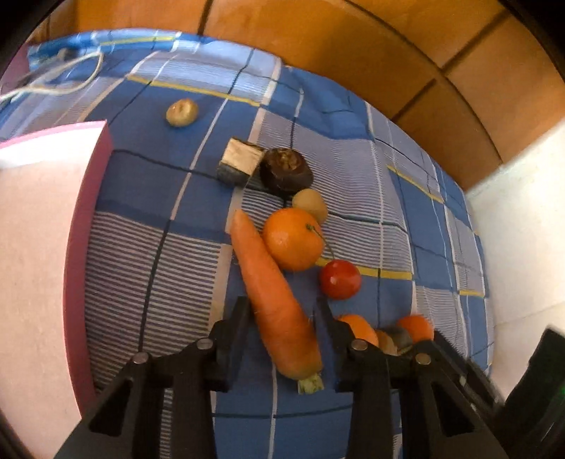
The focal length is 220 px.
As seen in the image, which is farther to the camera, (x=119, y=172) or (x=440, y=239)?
(x=440, y=239)

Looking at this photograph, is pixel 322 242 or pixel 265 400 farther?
pixel 322 242

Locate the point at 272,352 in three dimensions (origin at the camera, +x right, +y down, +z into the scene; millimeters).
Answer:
(-4, 58, 107)

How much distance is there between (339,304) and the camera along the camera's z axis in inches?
6.01

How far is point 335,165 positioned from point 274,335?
17.5cm

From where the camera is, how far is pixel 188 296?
0.114 m

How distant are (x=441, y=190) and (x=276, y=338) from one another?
40.7 cm

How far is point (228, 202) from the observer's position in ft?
0.484

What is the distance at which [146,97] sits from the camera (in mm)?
146

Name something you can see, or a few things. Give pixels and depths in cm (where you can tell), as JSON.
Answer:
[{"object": "long carrot", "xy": [272, 293], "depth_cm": 11.4}, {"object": "pink box", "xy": [84, 226]}, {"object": "blue checked bedspread", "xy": [353, 148], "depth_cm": 21.6}, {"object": "red tomato", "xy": [339, 279], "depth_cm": 13.8}, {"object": "cut block", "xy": [238, 164], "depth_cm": 13.3}, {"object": "white cord", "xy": [63, 91]}]

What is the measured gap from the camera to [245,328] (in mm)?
100

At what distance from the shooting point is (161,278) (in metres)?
0.110

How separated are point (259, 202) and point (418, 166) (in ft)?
1.001

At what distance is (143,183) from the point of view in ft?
0.407

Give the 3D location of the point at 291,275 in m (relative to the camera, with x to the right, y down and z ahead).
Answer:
(0.007, 0.020, 0.146)

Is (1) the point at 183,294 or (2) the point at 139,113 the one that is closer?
(1) the point at 183,294

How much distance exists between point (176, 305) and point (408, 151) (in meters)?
0.378

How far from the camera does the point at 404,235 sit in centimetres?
19.1
